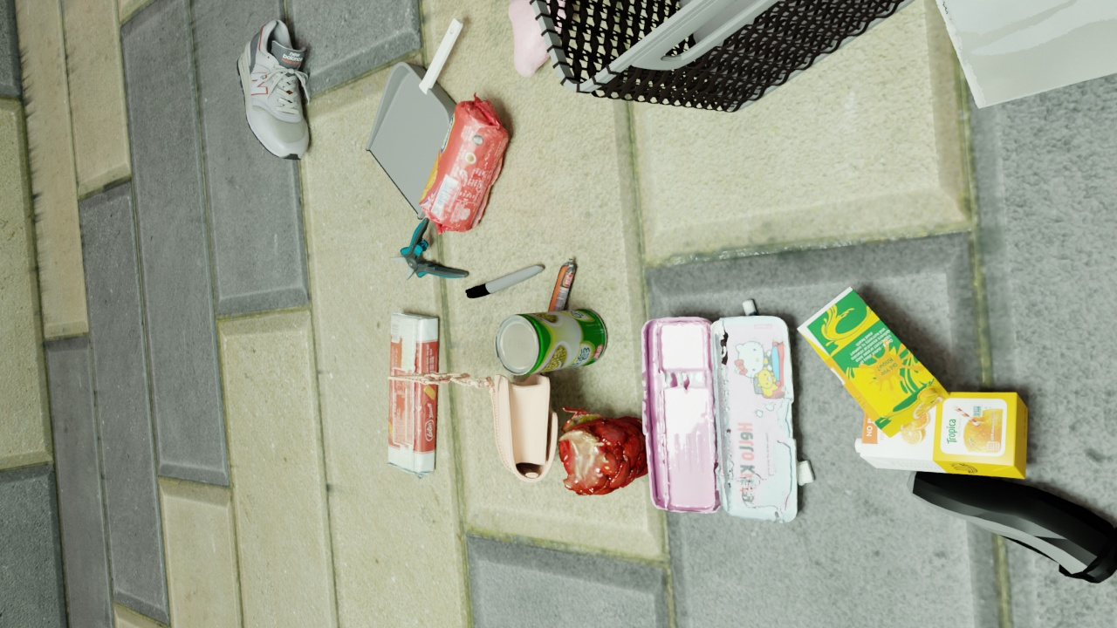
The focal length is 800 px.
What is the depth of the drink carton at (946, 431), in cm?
66.3
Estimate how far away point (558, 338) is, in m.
0.86
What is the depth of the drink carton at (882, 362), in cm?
67.9
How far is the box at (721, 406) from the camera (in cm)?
79.8
